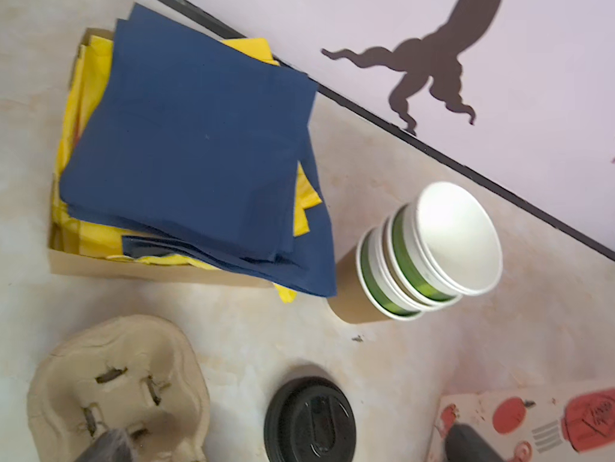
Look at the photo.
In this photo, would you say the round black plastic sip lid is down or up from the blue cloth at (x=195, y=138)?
down
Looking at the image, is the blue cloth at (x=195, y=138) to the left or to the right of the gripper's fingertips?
left
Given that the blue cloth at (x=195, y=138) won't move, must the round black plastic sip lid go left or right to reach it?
left
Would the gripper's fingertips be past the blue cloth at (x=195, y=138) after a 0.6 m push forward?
yep
